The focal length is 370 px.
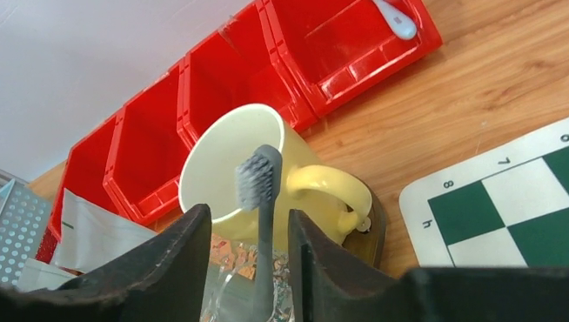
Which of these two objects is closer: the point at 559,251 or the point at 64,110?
the point at 559,251

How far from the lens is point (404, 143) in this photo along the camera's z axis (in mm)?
313

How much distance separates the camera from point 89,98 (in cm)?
67.6

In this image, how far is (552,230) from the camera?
8.76 inches

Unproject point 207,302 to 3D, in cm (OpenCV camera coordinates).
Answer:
(-4.2, 7.7, 19.9)

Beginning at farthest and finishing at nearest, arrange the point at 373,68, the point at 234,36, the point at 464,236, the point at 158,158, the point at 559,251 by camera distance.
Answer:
the point at 158,158 > the point at 234,36 > the point at 373,68 > the point at 464,236 > the point at 559,251

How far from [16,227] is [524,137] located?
0.706 m

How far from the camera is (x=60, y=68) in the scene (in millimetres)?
622

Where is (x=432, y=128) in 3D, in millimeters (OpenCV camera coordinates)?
(118, -26, 305)

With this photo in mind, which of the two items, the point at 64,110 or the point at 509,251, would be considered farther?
the point at 64,110

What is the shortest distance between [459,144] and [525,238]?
83mm

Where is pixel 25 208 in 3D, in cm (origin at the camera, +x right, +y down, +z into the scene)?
(-45.2, 8.3, 62.1)

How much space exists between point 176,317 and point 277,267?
0.101m

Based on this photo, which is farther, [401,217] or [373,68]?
[373,68]

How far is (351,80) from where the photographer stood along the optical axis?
1.096 ft

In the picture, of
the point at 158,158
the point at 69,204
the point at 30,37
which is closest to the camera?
the point at 69,204

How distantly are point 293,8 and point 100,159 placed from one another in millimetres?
357

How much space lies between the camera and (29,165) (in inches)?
32.41

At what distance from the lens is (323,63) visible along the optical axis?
42.5 centimetres

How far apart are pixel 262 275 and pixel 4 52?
0.663 m

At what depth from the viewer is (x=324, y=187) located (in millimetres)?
179

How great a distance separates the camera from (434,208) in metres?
0.268

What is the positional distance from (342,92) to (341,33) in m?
0.130
